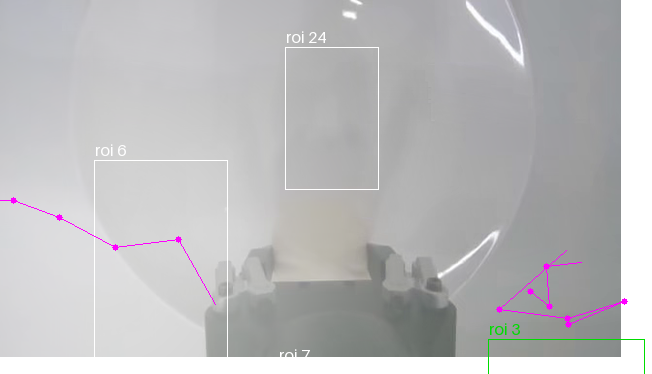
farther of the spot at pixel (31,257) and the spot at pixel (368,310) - the spot at pixel (31,257)
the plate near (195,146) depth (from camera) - 0.22 meters
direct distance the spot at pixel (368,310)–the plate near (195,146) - 0.16 meters
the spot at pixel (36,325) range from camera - 0.22 meters
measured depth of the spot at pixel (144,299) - 0.23 meters
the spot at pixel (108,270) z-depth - 0.22 meters
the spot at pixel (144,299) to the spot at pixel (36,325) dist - 0.07 meters
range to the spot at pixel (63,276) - 0.22 meters
